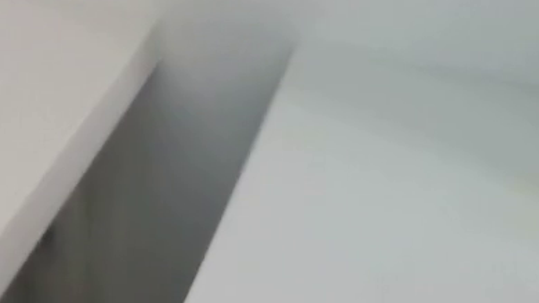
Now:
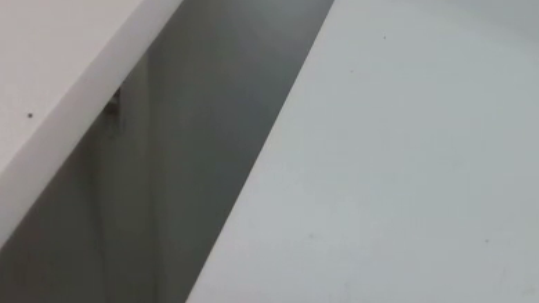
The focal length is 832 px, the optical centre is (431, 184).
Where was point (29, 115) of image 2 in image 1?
out of view
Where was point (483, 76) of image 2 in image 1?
[405, 199]
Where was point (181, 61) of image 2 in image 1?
[113, 186]
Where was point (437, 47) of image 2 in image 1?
[360, 173]
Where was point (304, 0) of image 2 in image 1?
[234, 122]
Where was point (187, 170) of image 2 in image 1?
[123, 292]
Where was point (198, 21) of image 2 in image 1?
[128, 147]
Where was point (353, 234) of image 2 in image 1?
out of view
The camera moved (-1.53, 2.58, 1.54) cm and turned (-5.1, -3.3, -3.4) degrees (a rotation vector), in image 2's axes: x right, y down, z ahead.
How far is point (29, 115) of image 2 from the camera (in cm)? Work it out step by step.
Same point in image 1: out of view, so can't triangulate
Estimated depth ≈ 35.8 cm
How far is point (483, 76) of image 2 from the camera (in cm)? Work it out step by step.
Same point in image 1: (405, 199)
Lens distortion: small
Corrected for the turn = (405, 199) rotated by (5.1, 3.3, 3.4) degrees = (454, 125)
Disparity in y = 125 − 76 = 49 px
Pixels from centre = 125 − 184 = -59 px
Depth = (focal length × move down − pixels from centre × move ahead) / disparity = (832 × 2.58 − (-59) × 1.54) / 49 = (2146.56 − (-90.86)) / 49 = 2237.42 / 49 = 45.7 cm
